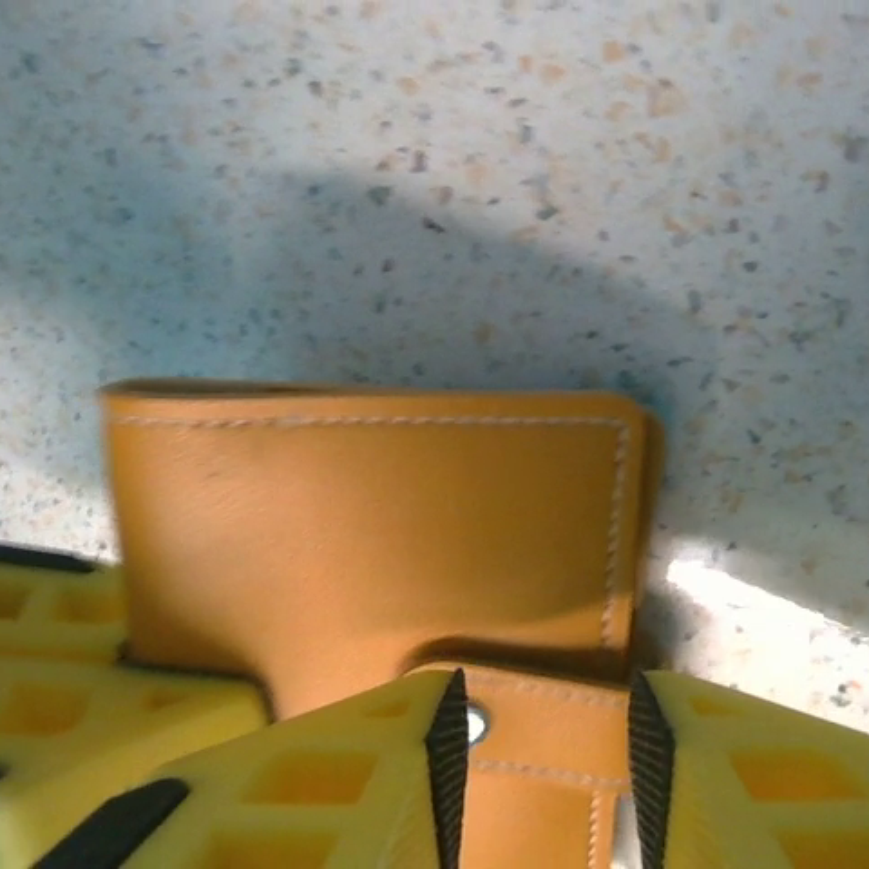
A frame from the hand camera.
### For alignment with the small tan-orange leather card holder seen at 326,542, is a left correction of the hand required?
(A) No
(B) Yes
(B)

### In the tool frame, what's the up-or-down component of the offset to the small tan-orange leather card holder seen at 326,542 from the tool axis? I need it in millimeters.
15 mm up

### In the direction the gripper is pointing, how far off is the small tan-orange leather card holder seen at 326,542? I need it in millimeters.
16 mm

